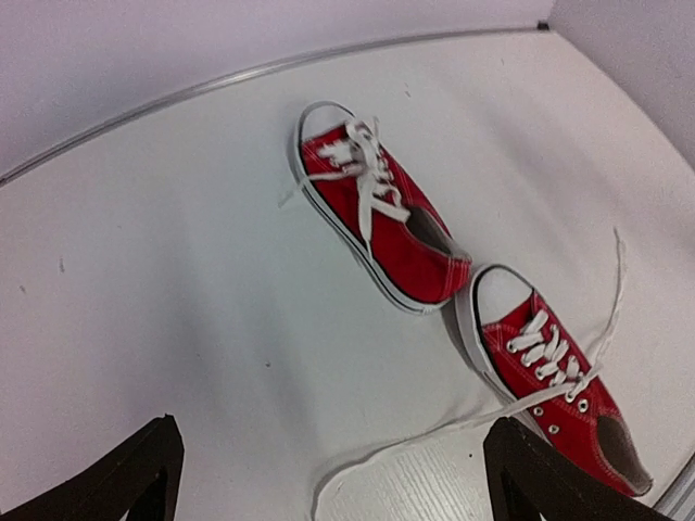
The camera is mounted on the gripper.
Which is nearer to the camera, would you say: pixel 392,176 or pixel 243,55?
pixel 392,176
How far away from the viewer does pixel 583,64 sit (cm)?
54.7 cm
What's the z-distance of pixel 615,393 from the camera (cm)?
28.2 cm
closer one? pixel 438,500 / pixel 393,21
pixel 438,500
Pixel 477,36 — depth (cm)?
54.8 cm
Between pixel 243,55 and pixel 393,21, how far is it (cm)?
25.8 cm
